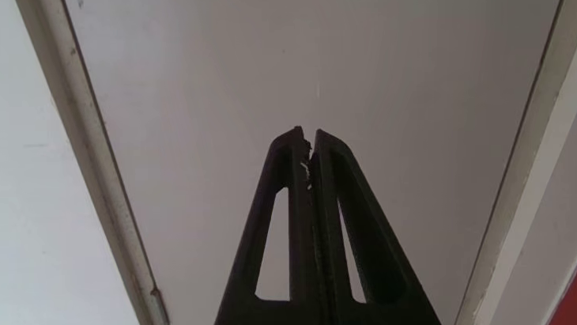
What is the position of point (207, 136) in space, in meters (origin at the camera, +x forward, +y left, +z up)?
(0.638, 0.099, 0.032)

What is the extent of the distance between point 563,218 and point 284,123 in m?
0.388

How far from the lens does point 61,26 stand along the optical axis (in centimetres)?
54.1

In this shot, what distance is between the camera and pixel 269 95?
1.977ft

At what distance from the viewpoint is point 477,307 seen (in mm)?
877

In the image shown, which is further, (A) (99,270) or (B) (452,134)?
(A) (99,270)

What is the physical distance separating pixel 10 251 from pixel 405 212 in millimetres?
572

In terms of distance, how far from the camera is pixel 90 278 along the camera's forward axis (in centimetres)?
77.6

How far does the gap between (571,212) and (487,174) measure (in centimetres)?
11.6

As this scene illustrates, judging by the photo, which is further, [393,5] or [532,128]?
[532,128]

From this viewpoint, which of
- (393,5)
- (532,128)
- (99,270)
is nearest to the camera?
(393,5)

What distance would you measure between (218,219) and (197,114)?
182mm

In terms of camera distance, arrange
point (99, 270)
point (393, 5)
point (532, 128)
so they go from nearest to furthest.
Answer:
point (393, 5)
point (532, 128)
point (99, 270)

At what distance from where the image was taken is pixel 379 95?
0.606 meters

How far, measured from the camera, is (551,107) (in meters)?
0.622

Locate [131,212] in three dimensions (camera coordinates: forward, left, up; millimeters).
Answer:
(725, 222, -71)

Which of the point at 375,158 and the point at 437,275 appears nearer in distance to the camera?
the point at 375,158

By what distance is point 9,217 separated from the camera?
0.685m

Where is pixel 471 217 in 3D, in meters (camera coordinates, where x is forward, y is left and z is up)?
(0.742, -0.260, -0.078)

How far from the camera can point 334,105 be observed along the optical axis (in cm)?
61.3

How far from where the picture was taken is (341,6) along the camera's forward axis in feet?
1.758

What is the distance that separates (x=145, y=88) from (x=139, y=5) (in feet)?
0.329

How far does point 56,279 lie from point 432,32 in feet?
2.095
